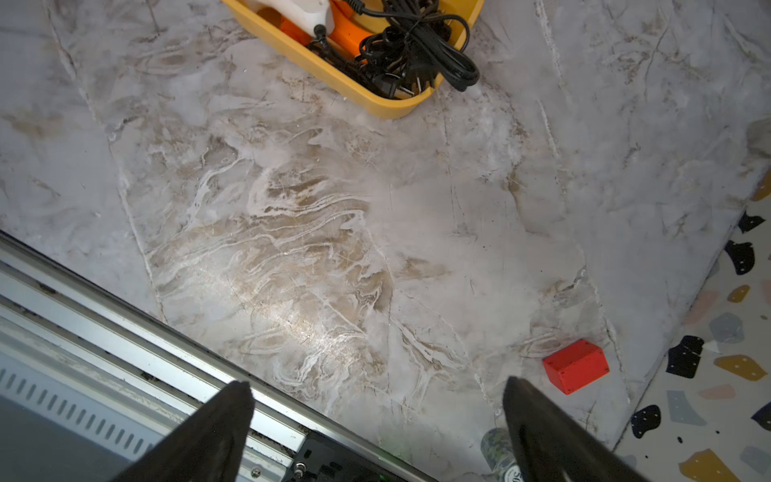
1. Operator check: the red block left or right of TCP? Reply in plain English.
The lateral correction needed for the red block is to the right.
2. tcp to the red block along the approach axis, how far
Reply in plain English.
The red block lies ahead of the gripper tips, along the gripper axis, by 150 millimetres.
